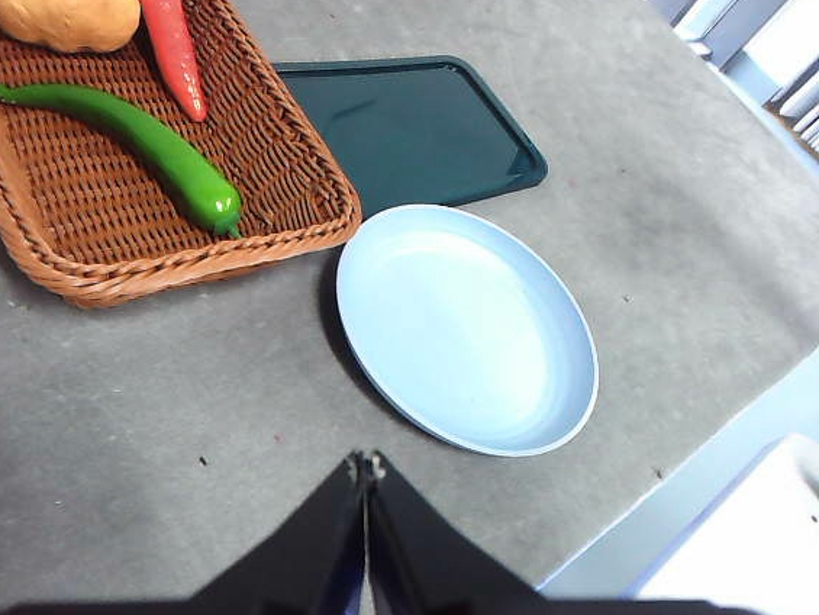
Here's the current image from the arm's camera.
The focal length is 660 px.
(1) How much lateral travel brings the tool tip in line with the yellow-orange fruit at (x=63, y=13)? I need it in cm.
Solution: About 18.4 centimeters to the left, I think.
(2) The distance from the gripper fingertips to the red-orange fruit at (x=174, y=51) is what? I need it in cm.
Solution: 39.6 centimeters in a straight line.
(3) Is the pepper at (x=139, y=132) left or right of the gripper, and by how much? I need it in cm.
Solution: Approximately 13.4 centimeters to the left.
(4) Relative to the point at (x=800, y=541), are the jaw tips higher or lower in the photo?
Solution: The jaw tips are higher in the photo.
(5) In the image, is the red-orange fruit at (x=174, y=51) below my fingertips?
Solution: No.
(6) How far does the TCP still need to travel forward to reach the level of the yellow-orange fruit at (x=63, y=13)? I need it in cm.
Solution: The yellow-orange fruit at (x=63, y=13): 33.0 centimeters.
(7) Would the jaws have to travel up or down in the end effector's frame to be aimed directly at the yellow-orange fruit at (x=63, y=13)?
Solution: Move the gripper up.
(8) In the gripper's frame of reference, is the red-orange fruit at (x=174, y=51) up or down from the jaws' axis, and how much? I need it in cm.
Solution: You'd move 9.8 centimeters up.
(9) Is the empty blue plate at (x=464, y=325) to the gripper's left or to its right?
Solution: Looks like right.
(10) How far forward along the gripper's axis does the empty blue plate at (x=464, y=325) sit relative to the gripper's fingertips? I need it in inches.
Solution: Around 12.9 inches to go.
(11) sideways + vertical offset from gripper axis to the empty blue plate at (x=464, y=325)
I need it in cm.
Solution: You'd move 7.0 centimeters to the right and 8.3 centimeters down.
